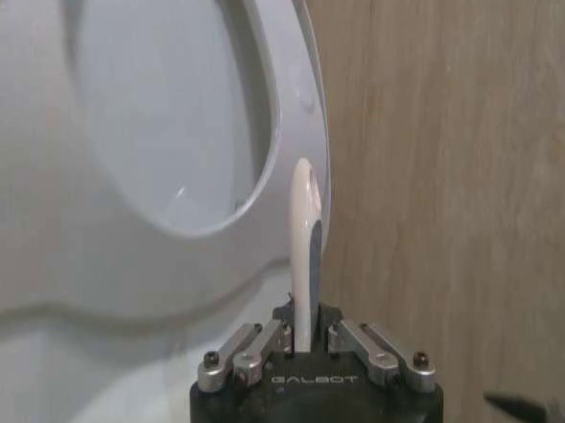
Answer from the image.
Guess how far the white handle at x=304, y=262 is from the lens. (Unit: cm) Return JSON.
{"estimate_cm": 16.9}
How far is pixel x=409, y=396 located from the white handle at x=304, y=262? (Unit: cm) Return JSON.
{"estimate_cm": 7.2}
Looking at this photo, what's the depth of pixel x=312, y=309? (Unit: cm) Return JSON.
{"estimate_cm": 17.0}
Is pixel x=406, y=165 further away from the camera than pixel x=409, y=396? Return JSON.
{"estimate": true}
I'm trying to tell which is farther from the camera, pixel x=239, y=72 or pixel x=496, y=299. Return JSON.
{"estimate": "pixel x=496, y=299"}
Calculate the distance from pixel x=460, y=236 to pixel x=239, y=72. (Unit: cm) Return JSON.
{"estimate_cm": 41.8}
